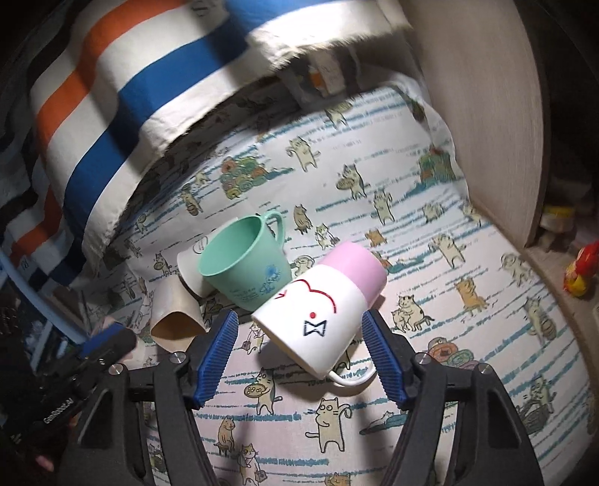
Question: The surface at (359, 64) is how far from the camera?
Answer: 263 millimetres, roughly.

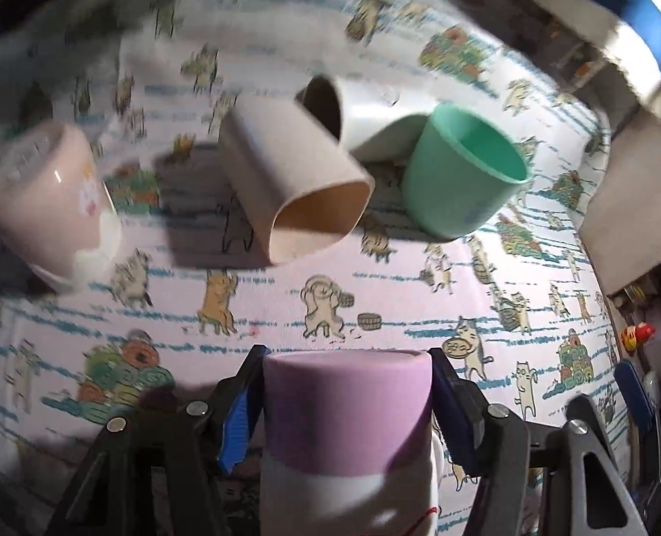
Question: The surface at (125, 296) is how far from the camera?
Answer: 159 millimetres, roughly.

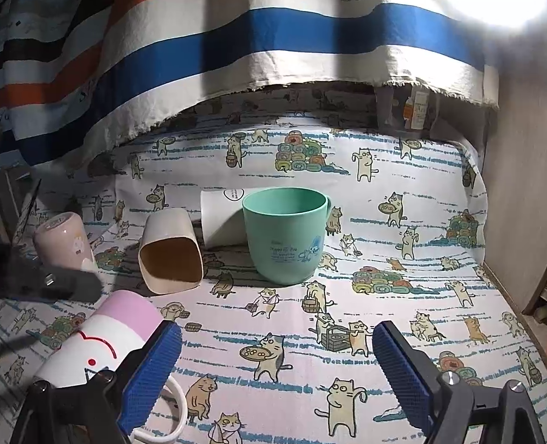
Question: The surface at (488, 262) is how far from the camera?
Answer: 292 millimetres, roughly.

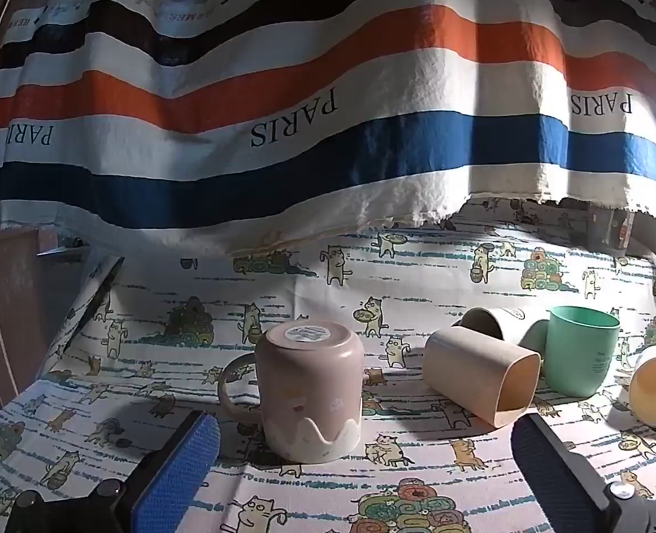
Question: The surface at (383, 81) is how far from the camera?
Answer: 322 millimetres, roughly.

